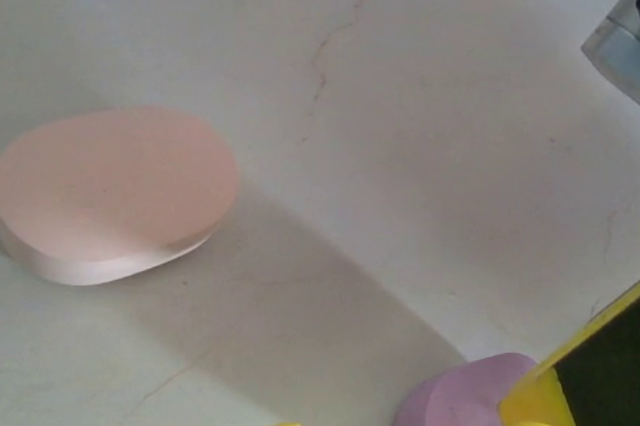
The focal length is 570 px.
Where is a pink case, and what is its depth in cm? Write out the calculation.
Position in the image: (111, 192)
Opposite edges: (95, 113), (135, 274)
Span in pixels = sqrt((135 - 95)**2 + (274 - 113)**2) = 166 px
Real span ~ 4.3 cm
Distance = focal length * real span / span in pixels = 570 * 4.3 / 166 = 14.8 cm
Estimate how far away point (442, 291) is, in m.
0.215
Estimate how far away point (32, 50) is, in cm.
16.8
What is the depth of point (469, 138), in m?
0.258
